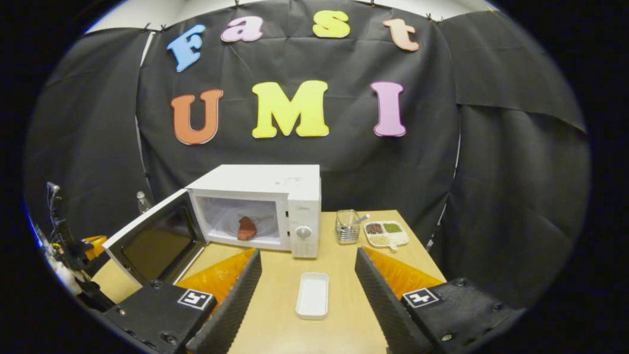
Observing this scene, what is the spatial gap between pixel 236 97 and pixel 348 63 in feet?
1.866

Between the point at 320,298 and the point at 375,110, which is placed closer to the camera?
the point at 320,298

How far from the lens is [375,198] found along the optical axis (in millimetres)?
936

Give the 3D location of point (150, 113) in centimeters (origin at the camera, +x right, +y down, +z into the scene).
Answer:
(-95.7, -43.3, 75.4)

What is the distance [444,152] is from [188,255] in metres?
1.215

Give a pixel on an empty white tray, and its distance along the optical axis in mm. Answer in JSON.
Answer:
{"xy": [312, 295], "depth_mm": 390}

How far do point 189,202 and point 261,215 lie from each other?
300 mm

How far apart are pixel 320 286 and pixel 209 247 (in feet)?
1.332

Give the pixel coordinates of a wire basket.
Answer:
[346, 226]

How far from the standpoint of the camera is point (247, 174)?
0.632 metres

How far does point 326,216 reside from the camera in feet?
2.684

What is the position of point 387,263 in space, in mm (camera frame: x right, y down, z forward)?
(52, 67, 114)

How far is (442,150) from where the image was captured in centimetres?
82.8

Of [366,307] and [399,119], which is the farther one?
[399,119]

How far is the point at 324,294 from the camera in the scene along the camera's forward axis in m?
0.390

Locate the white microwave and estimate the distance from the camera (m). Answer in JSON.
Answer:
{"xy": [270, 197], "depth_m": 0.492}

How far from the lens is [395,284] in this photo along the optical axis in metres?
0.088

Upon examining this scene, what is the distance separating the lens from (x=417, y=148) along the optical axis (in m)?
0.844

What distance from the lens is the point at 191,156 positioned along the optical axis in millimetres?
854

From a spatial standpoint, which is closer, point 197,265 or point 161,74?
point 197,265
